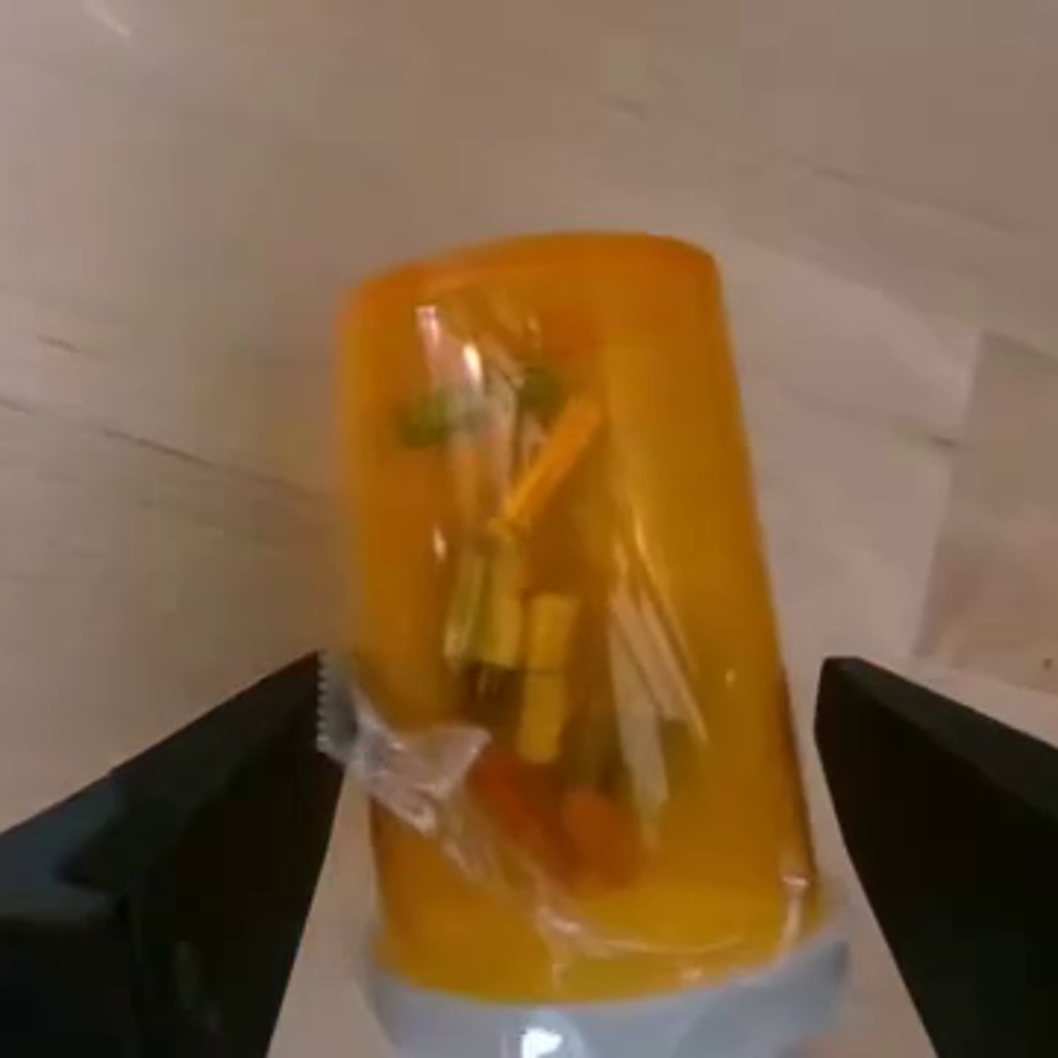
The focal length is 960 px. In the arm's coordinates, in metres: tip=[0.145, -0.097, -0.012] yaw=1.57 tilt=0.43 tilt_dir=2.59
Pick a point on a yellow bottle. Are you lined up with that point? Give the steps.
Yellow bottle: pixel (553, 527)
Spot straight below the gripper: (594, 689)
Gap right in the picture ~ -0.012 m
Gap up in the picture ~ 0.019 m
Picture right, in the arm's axes = (cos(yaw), sin(yaw)) = (cos(1.57), sin(1.57)) = (0.001, 1.000)
Picture up, in the arm's axes = (-sin(yaw), cos(yaw)) = (-1.000, 0.001)
Move = gap right * picture right + gap up * picture up = -0.012 * (0.001, 1.000) + 0.019 * (-1.000, 0.001) = (-0.019, -0.012) m
Target = tip + move = (0.145, -0.097) + (-0.019, -0.012) = (0.126, -0.109) m
Distance to move = sqrt((-0.019)**2 + (-0.012)**2) = 0.022 m
Lined up (within 0.02 m)? 0.022 >= 0.02, so no
